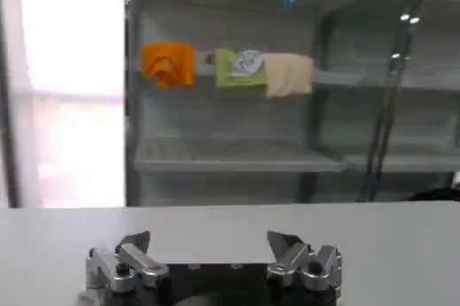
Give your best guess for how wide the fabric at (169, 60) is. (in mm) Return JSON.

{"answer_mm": 181}

